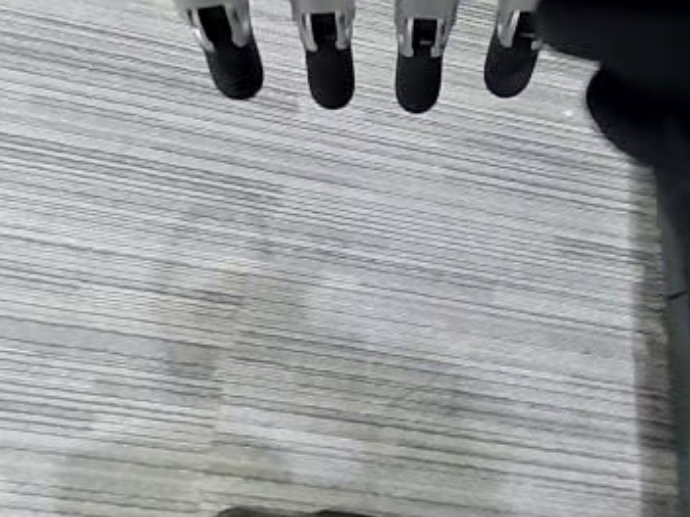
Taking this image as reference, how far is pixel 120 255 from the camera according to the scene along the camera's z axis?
0.641 metres

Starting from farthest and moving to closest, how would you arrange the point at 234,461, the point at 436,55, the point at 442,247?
the point at 442,247, the point at 234,461, the point at 436,55

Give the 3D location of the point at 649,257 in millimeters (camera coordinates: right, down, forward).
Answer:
(357, -1, 684)

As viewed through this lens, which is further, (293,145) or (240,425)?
(293,145)

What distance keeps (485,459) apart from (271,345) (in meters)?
0.241

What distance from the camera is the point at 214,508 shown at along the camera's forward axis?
589 mm

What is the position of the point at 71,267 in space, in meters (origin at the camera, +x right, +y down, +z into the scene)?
(-0.260, 0.007, 0.634)

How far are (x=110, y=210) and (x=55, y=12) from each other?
24.2 centimetres

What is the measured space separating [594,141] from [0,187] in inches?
25.51

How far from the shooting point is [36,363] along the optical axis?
1.999ft

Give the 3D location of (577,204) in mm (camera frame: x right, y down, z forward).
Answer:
(274, -64, 694)

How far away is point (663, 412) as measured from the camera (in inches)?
25.03

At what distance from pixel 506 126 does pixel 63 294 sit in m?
0.506

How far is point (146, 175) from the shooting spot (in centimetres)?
66.4

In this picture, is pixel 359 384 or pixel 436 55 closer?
pixel 436 55

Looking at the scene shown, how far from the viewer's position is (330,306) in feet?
2.098

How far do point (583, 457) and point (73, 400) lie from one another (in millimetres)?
495

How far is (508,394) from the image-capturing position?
2.060ft

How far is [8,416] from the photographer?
59.6 centimetres

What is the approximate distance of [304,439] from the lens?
0.606 m

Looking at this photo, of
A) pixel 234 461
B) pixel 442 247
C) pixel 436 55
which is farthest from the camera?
pixel 442 247

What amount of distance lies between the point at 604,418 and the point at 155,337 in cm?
46.2

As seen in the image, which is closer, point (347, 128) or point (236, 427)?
point (236, 427)
